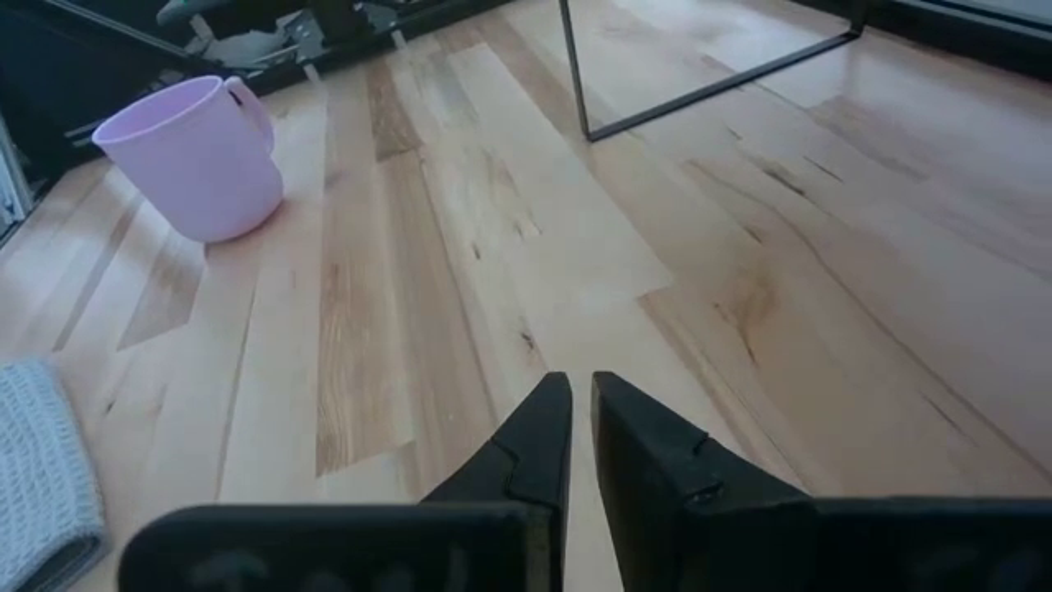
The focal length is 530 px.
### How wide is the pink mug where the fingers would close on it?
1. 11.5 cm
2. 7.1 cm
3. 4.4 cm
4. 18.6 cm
1.

